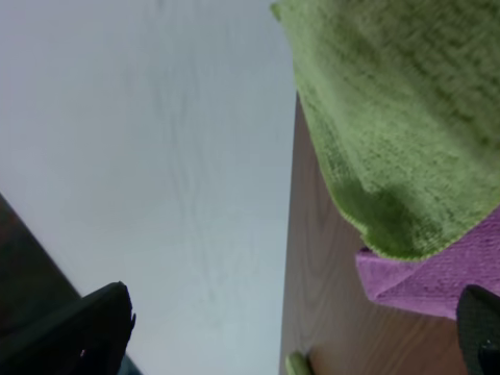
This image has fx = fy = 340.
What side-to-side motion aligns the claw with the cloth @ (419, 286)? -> Roughly 64 mm right.
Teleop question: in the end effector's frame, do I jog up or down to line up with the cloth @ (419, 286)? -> You'd move down.
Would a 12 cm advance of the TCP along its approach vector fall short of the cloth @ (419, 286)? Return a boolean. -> false
